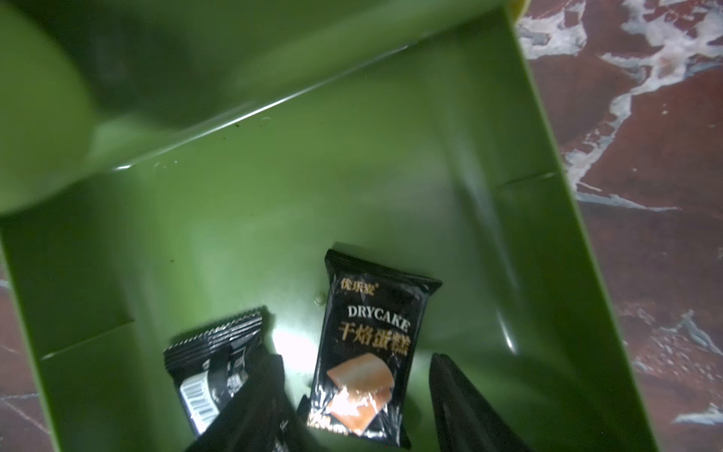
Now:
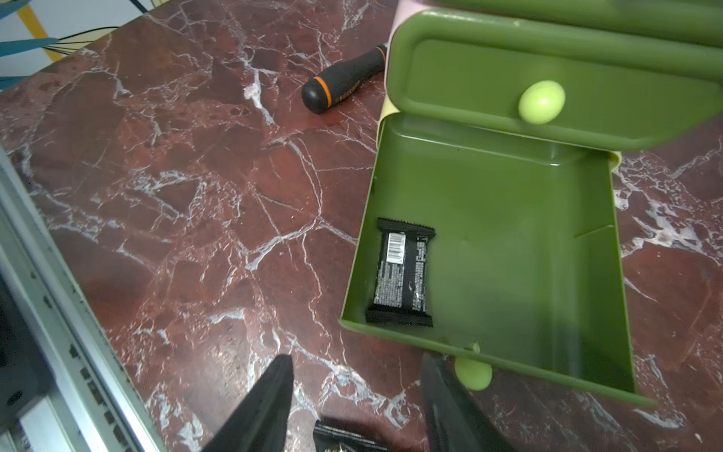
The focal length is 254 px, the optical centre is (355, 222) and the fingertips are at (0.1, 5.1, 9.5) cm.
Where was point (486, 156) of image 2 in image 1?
[293, 104]
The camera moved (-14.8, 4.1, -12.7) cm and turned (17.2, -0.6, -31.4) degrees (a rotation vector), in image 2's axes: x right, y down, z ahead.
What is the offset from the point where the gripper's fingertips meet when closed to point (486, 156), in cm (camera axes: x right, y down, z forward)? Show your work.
Match in image 1: (293, 104)
Lens distortion: small
Corrected for the turn = (293, 104) rotated by (-17.2, 0.6, 31.4) degrees = (346, 172)
Parallax in x = 346 − 486 = -140 px
Pixels from centre = 346 − 355 = -9 px
Depth = (focal length × move right − pixels from centre × move ahead) ÷ parallax = (254 × (-14.8) − (-9) × (-12.7)) ÷ (-140) = (-3759.2 − 114.3) ÷ (-140) = -3873.5 ÷ (-140) = 27.7 cm
Right of the camera ≈ 14.4 cm
Down from the camera ≈ -6.7 cm
From the fingertips = (right, down, depth) − fingertips = (14.4, -6.7, 27.7) − (0.1, 5.1, 9.5) = (14.3, -11.8, 18.2) cm
Between the fingers? no
